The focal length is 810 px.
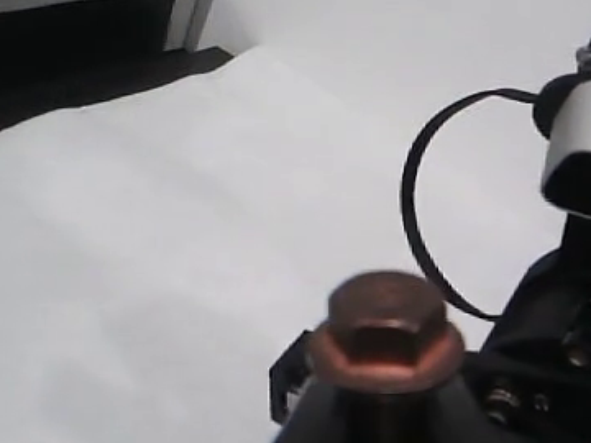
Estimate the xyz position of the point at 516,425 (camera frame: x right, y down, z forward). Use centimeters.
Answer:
(5.1, 4.8, 18.6)

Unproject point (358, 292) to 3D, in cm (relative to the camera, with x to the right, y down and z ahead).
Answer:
(0.8, 0.9, 10.6)

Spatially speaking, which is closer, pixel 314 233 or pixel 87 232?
pixel 87 232

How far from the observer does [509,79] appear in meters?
0.726

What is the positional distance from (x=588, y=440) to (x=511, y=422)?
0.018 m

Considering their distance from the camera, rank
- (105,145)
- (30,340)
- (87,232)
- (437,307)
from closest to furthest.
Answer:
(437,307) < (30,340) < (87,232) < (105,145)

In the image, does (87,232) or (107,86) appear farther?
(107,86)

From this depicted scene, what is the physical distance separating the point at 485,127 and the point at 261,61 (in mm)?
236

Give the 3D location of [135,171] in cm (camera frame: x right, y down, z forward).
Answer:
(-11.5, -3.6, 60.3)

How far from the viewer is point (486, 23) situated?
0.720m

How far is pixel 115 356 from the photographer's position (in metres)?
0.452

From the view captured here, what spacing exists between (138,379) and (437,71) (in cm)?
44.4

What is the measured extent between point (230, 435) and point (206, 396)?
28 millimetres

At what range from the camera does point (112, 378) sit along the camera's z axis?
1.445 feet

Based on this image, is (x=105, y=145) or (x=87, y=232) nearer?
(x=87, y=232)

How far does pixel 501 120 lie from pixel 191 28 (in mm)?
338

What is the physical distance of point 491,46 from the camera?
2.375 ft

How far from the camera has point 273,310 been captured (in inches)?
20.90

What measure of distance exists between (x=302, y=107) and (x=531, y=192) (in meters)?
0.235

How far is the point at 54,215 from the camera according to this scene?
1.738 feet

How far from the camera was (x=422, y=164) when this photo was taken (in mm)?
792

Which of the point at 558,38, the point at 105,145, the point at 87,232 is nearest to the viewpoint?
the point at 87,232

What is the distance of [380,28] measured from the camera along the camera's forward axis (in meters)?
0.773
